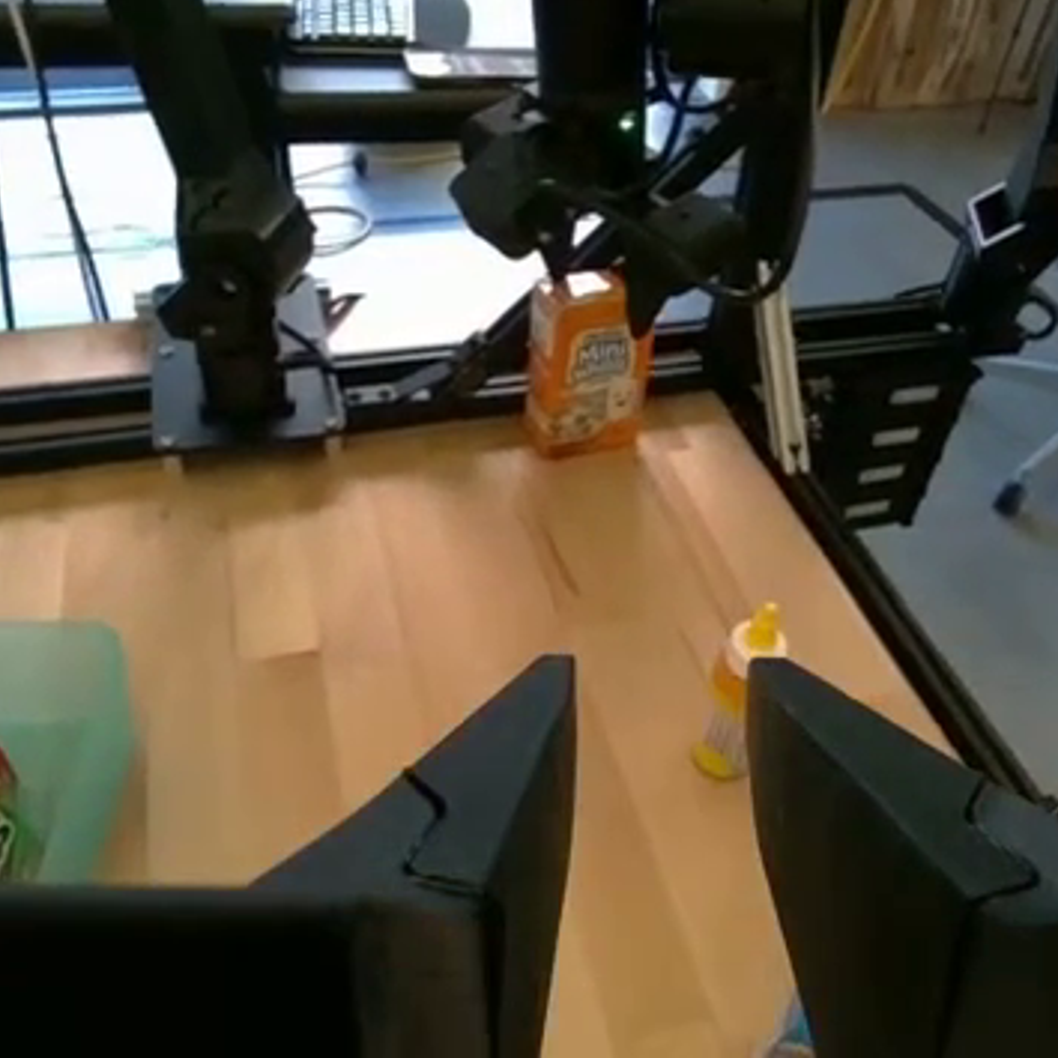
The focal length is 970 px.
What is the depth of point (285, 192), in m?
0.588
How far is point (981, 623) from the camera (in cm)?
174.5
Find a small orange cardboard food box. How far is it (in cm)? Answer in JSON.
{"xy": [590, 372], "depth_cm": 65.1}
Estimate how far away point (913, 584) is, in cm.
180.1
